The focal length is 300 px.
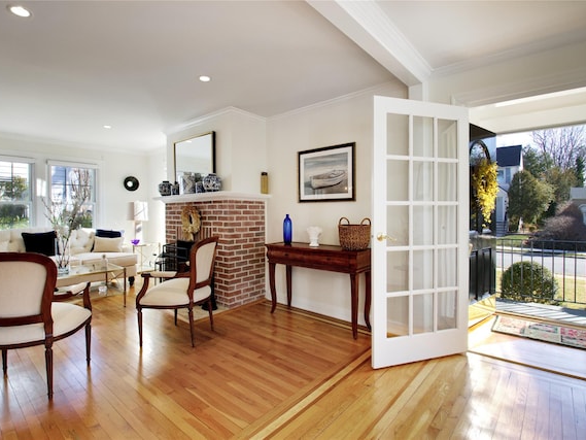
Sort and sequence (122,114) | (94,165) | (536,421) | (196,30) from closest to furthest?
(536,421)
(196,30)
(122,114)
(94,165)

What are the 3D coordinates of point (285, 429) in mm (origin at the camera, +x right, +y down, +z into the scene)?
(-42, 1157, 1680)

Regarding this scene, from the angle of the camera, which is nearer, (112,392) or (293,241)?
(112,392)

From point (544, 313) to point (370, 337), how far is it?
2.31 meters

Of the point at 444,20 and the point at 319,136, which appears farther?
the point at 319,136

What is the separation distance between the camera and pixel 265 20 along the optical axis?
2016 millimetres

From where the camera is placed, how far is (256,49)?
94.6 inches

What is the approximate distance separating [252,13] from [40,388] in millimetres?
2879

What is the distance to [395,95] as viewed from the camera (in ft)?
9.88

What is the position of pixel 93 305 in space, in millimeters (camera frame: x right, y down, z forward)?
(-2582, 1103, 3827)

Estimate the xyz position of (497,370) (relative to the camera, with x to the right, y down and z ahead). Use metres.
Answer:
(1.53, 1.13, 2.34)

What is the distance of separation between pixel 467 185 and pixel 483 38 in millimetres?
1084

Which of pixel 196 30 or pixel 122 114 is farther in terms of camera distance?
pixel 122 114

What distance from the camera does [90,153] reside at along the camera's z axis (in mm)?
5676

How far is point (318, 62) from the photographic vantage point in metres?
2.62

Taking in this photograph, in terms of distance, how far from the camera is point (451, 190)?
8.47 ft

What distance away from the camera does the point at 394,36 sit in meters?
2.21

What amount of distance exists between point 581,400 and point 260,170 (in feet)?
11.8

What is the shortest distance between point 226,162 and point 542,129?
3767mm

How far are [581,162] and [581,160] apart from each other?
0.03 meters

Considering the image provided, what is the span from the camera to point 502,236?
4.34 metres

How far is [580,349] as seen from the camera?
2.69 m

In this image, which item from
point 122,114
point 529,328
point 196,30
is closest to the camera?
point 196,30
